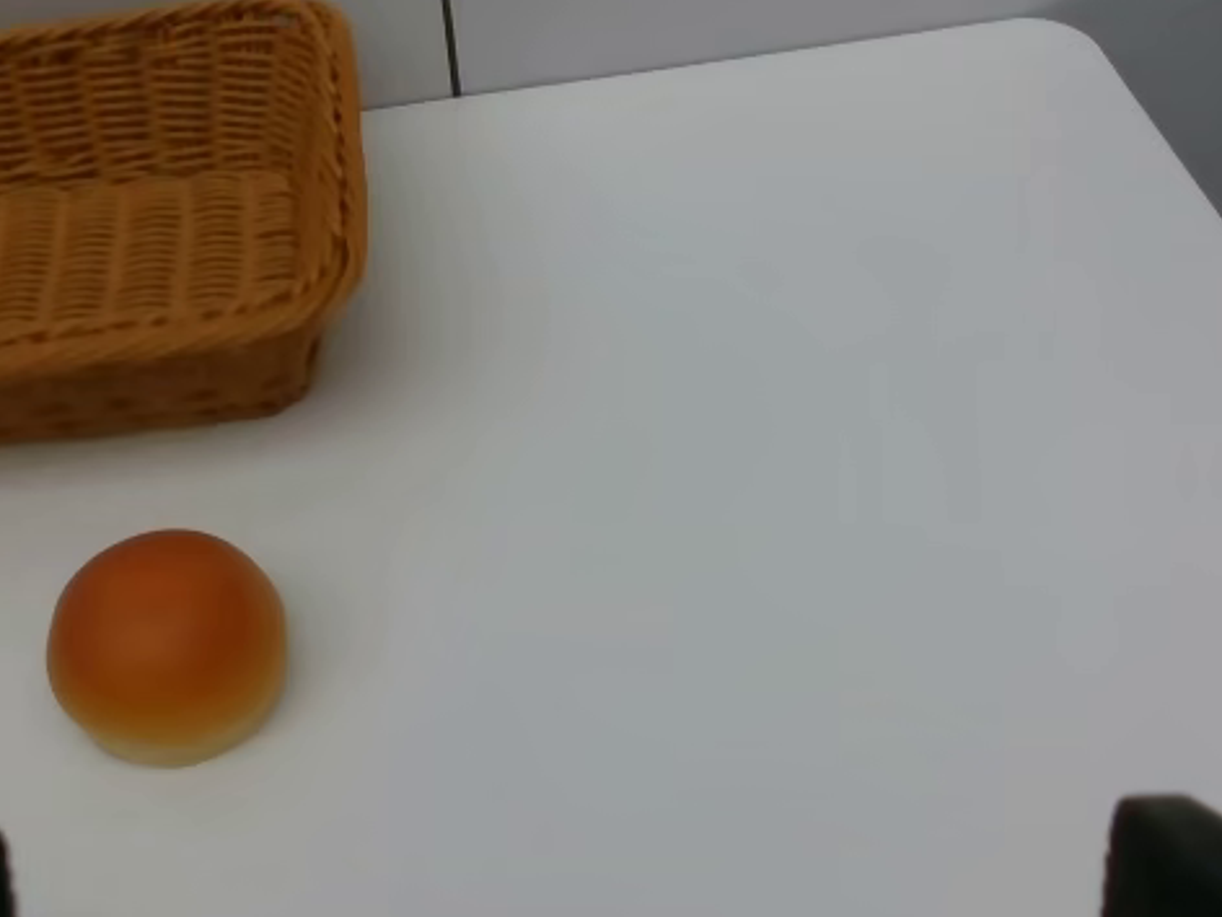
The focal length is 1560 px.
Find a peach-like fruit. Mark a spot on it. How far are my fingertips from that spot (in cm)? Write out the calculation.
Where the fingertips would meet: pixel (565, 896), depth ≈ 12.0 cm
Peach-like fruit: pixel (166, 643), depth ≈ 42.2 cm
Ahead = object depth - fingertip depth = 42.2 - 12.0 = 30.2 cm
Right of the fingertips ≈ -9.6 cm
Down from the fingertips ≈ 0.9 cm
Total distance = sqrt(ahead^2 + right^2 + down^2) = sqrt(30.2^2 + (-9.6)^2 + 0.9^2) = 31.7 cm
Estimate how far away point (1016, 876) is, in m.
0.403
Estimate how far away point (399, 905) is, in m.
0.412
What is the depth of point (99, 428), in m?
0.536
